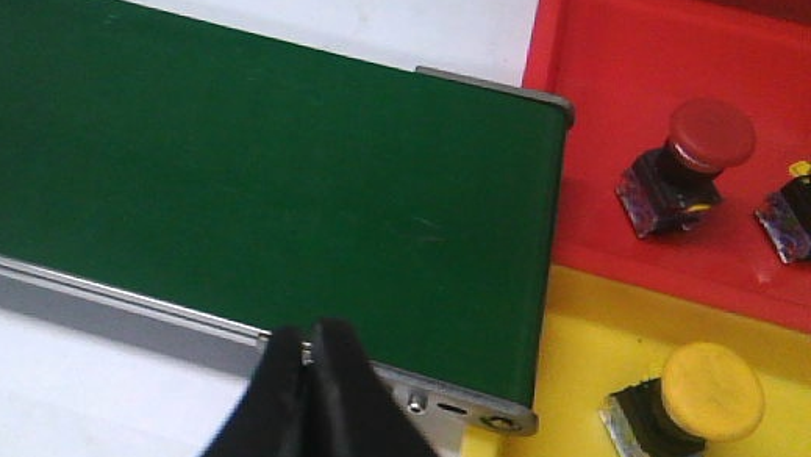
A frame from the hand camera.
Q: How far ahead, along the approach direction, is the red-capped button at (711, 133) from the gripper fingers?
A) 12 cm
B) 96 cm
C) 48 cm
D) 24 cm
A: D) 24 cm
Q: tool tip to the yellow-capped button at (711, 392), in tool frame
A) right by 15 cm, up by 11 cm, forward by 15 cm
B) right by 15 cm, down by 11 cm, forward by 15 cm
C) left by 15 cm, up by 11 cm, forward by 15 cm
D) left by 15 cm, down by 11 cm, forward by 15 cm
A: B) right by 15 cm, down by 11 cm, forward by 15 cm
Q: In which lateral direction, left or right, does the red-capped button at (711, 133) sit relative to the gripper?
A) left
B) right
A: B) right
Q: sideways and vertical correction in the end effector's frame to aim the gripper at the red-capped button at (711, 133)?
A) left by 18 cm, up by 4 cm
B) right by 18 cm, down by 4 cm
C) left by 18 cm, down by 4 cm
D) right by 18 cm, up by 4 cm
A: B) right by 18 cm, down by 4 cm
